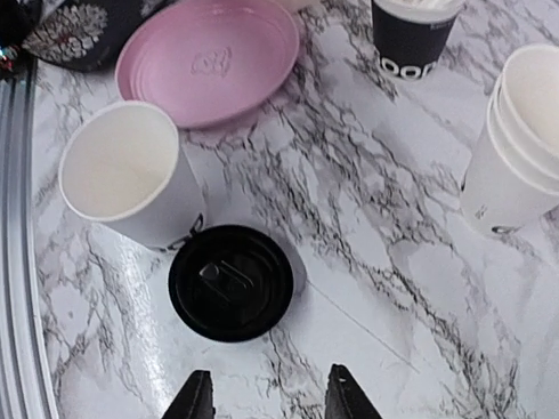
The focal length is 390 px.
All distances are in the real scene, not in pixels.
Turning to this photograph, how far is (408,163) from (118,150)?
0.238 m

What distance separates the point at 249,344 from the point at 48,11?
1.972 feet

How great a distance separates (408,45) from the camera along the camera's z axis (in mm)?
304

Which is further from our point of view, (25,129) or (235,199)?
(25,129)

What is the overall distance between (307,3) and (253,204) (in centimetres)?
25.8

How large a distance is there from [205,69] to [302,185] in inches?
6.80

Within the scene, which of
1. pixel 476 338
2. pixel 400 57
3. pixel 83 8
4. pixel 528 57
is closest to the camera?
pixel 528 57

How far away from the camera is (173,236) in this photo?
0.926 ft

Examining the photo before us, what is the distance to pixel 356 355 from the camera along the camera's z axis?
0.273 m

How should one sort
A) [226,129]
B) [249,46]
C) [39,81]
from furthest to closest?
1. [39,81]
2. [249,46]
3. [226,129]

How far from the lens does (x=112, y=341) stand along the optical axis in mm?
294

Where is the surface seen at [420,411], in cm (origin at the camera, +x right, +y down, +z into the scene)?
(10.3, 14.8, 25.0)

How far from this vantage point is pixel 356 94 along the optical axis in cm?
36.4

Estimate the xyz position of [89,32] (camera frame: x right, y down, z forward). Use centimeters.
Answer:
(-25.6, -23.7, 45.1)

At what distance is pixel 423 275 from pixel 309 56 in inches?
9.76

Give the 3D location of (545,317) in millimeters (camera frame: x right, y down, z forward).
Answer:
(216, 90, 262)

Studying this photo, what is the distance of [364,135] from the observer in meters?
0.345

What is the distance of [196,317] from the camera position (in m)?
0.276

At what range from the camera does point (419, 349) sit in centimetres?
26.9

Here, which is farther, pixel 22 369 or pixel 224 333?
pixel 22 369

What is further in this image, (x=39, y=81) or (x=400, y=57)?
(x=39, y=81)

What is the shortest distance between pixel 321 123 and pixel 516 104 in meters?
0.186

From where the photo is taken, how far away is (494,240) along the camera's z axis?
293 millimetres
